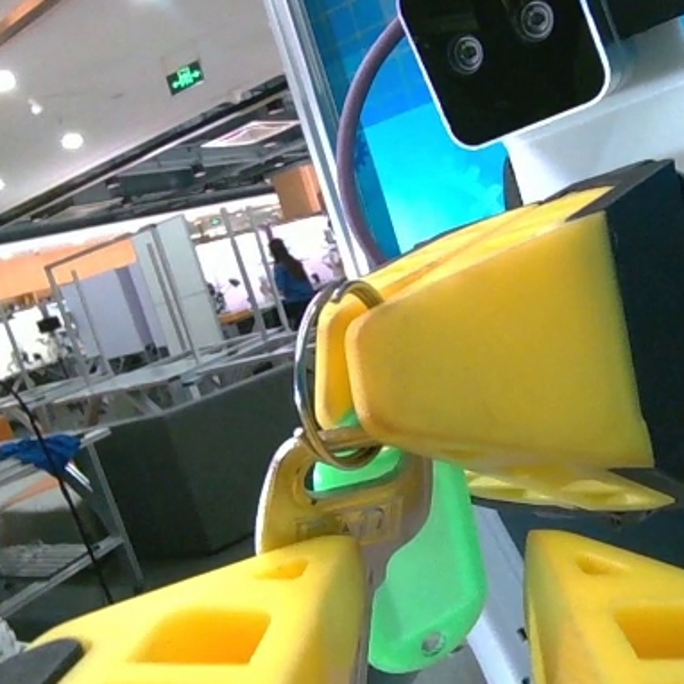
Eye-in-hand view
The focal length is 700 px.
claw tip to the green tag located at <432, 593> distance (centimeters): 0.9
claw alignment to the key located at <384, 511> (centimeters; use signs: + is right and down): (-0.7, -0.9)
